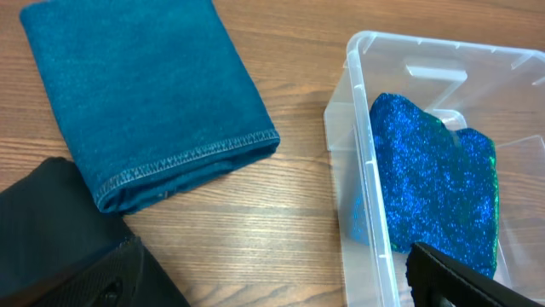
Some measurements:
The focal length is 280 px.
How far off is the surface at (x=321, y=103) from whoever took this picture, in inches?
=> Around 16.7in.
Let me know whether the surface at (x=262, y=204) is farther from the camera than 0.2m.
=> yes
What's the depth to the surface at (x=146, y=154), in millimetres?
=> Close to 277mm.
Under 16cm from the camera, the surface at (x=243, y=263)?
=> no
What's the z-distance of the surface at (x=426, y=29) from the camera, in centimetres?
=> 52.6cm or so.
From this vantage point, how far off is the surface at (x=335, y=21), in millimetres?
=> It's about 490mm away.
